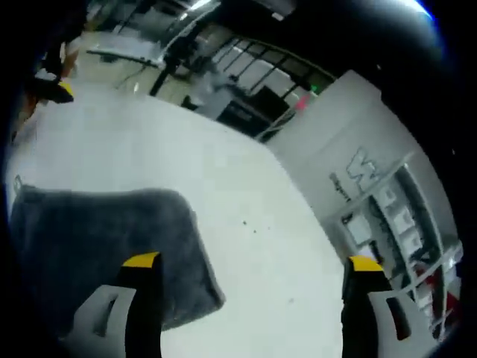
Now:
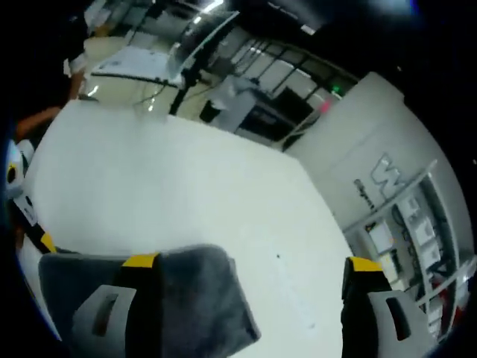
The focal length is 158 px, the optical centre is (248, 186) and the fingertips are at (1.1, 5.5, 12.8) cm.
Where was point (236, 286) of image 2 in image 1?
[195, 237]
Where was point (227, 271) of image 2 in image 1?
[186, 218]
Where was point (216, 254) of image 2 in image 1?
[176, 199]
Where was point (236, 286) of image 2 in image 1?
[195, 238]
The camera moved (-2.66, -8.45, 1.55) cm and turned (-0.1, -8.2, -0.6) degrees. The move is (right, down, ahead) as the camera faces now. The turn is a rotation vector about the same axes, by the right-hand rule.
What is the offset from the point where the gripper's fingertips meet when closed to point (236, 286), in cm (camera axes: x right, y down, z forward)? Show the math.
In image 1: (195, 237)
Lens distortion: too large to triangulate
Estimated depth ≈ 21.0 cm
Right of the camera ≈ -1.8 cm
Down from the camera ≈ 15.5 cm
From the fingertips = (right, down, depth) - fingertips = (-1.8, 15.5, 21.0) - (1.1, 5.5, 12.8) = (-2.9, 10.0, 8.2) cm
Between the fingers? no
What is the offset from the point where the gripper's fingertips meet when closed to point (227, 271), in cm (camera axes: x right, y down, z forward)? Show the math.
In image 1: (186, 218)
Lens distortion: too large to triangulate
Estimated depth ≈ 21.4 cm
Right of the camera ≈ -3.1 cm
Down from the camera ≈ 13.0 cm
From the fingertips = (right, down, depth) - fingertips = (-3.1, 13.0, 21.4) - (1.1, 5.5, 12.8) = (-4.2, 7.5, 8.6) cm
Between the fingers? no
